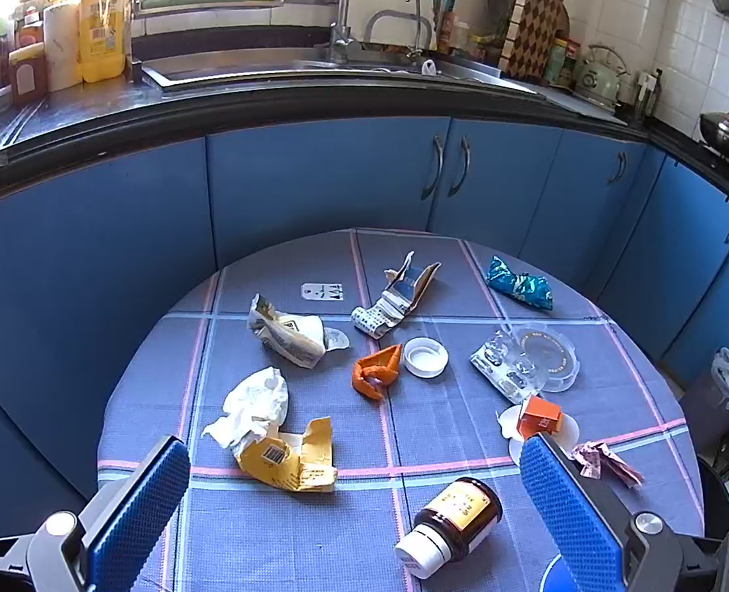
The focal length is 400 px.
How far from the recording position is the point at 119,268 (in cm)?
40.5

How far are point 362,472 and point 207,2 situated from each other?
793 millimetres

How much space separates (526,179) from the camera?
31.47 inches

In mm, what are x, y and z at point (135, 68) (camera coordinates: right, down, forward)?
(-342, -357, 468)

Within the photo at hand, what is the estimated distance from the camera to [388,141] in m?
0.54

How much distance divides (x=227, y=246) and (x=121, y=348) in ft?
0.65

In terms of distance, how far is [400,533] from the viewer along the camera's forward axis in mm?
241

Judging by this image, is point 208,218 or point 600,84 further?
point 600,84

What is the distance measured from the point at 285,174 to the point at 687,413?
1452 millimetres

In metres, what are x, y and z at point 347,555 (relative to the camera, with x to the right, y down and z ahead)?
(-0.011, 0.170, 0.224)

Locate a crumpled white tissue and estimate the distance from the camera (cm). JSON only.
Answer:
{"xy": [255, 404], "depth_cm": 27.9}

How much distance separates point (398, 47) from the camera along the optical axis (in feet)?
3.07

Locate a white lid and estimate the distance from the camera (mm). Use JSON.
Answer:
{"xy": [426, 357], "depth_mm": 368}

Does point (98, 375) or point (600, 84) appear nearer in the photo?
point (98, 375)

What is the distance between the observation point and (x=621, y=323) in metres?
1.43

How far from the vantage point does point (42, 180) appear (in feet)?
0.96

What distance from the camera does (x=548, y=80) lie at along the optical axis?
137.7 cm

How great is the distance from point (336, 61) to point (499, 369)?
805mm

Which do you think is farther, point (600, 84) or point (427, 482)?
point (600, 84)
